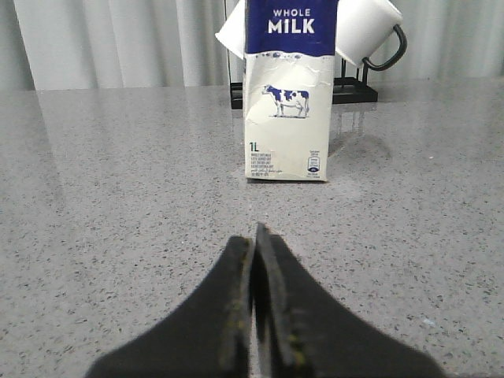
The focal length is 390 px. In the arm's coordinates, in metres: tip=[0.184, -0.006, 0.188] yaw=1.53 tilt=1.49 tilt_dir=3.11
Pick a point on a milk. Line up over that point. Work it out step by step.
Milk: at (289, 38)
Where the gripper would land: below the image
Offset right in the image ≈ 0.030 m
Offset up in the image ≈ 0.223 m
Image right, in the arm's axes = (cos(yaw), sin(yaw)) = (cos(1.53), sin(1.53)) = (0.041, 0.999)
Image up, in the arm's axes = (-sin(yaw), cos(yaw)) = (-0.999, 0.041)
Move = offset right · image right + offset up · image up = 0.030 · (0.041, 0.999) + 0.223 · (-0.999, 0.041) = (-0.222, 0.039) m
Goal = tip + move = (0.184, -0.006) + (-0.222, 0.039) = (-0.038, 0.033) m
Length of the move = √((-0.222)² + 0.039²) = 0.225 m
Lined up before the move (within 0.02 m)? 0.225 ≥ 0.02, so no
